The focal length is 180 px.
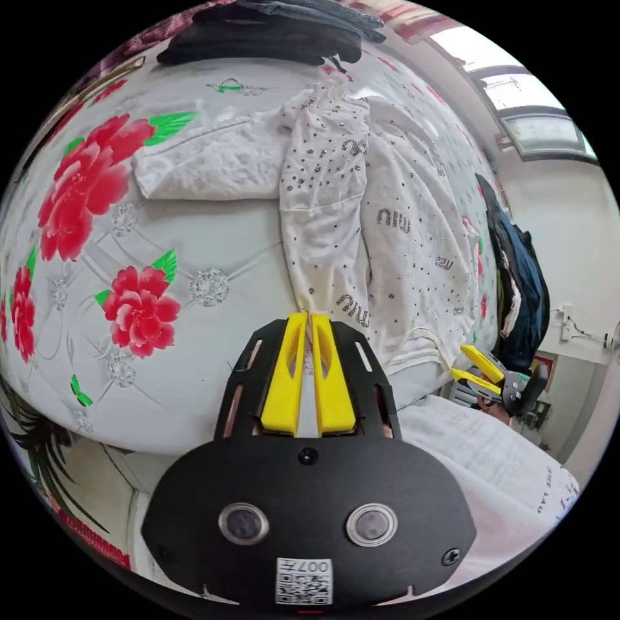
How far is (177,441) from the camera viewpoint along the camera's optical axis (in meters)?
0.125

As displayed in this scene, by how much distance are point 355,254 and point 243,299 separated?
0.413 feet

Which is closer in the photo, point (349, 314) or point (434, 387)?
point (349, 314)

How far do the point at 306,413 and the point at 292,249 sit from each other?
6.72 inches

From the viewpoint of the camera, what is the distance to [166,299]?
125 millimetres

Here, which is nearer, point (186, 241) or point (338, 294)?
point (186, 241)

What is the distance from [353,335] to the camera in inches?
3.98

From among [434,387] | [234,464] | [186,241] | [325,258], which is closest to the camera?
[234,464]

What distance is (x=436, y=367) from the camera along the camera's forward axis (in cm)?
29.1

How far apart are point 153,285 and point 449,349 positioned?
457mm

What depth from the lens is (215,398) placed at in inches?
5.68

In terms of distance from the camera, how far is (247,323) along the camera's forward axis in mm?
156

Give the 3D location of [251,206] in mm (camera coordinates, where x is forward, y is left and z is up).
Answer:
(148, 57, 101)

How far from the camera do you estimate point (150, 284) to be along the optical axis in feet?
0.383

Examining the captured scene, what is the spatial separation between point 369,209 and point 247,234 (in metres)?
0.143

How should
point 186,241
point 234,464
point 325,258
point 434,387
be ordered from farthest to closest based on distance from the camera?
point 434,387
point 325,258
point 186,241
point 234,464

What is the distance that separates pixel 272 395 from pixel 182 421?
140 millimetres

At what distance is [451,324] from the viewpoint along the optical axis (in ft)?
0.976

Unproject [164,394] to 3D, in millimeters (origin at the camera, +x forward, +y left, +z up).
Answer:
(123, 134, -72)

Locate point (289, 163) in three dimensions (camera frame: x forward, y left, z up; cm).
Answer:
(15.2, 2.4, 16.1)

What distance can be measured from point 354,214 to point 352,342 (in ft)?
0.508

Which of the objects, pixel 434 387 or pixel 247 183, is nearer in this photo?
pixel 247 183

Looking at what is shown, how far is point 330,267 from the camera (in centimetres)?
17.5
